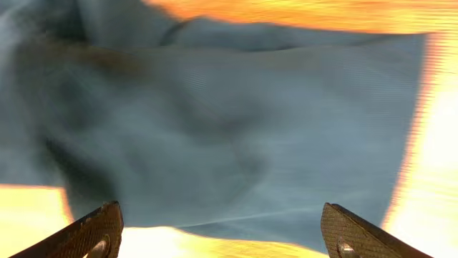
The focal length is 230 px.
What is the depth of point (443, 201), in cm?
17.3
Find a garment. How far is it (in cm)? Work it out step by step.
Position in the image: (253, 131)
Opposite edges: (188, 230), (213, 20)
Size in the image = sqrt((213 - 188)**2 + (230 - 20)**2) = 211 px
Real size ~ 18.9 cm
Depth = focal length * real size / size in the image = 230 * 18.9 / 211 = 20.6 cm
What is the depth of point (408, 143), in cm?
16.9
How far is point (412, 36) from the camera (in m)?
0.15
